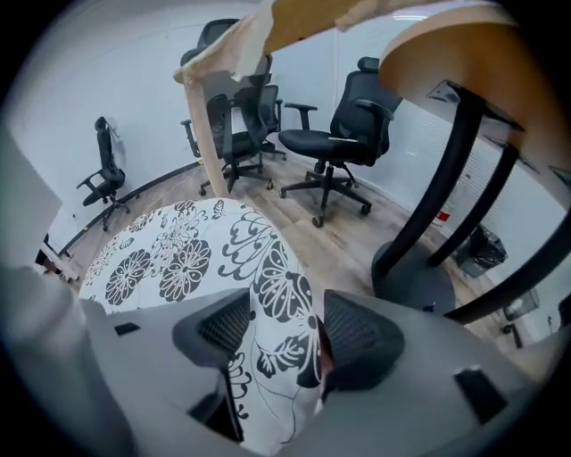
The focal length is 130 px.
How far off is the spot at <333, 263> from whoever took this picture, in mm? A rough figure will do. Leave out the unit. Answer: 617
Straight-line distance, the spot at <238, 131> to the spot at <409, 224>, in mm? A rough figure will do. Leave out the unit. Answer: 986
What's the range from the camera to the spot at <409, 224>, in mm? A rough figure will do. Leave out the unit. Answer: 398
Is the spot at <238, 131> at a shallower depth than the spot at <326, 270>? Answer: no
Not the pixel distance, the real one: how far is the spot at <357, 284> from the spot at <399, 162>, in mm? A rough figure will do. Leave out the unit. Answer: 1015
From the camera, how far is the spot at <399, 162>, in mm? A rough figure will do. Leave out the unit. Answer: 834
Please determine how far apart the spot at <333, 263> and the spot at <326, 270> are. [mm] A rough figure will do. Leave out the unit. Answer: 55
